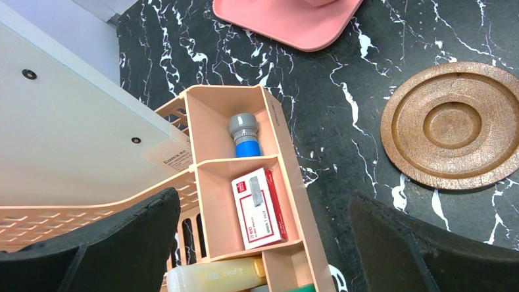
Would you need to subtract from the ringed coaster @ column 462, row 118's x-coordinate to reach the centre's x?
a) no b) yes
b)
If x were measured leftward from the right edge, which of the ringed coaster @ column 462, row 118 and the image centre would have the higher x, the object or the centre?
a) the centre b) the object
a)
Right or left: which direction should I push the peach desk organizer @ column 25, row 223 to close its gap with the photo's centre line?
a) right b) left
a)
